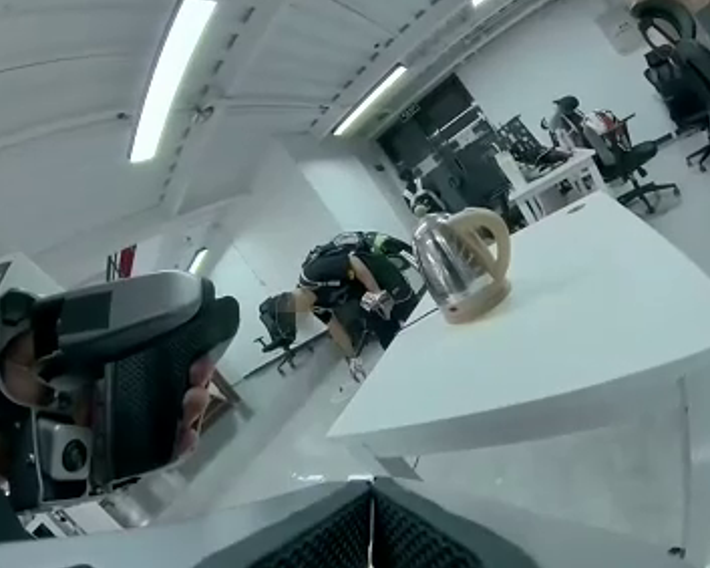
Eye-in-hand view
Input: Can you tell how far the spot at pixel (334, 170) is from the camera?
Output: 4.38 metres
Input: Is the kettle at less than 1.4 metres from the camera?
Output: yep
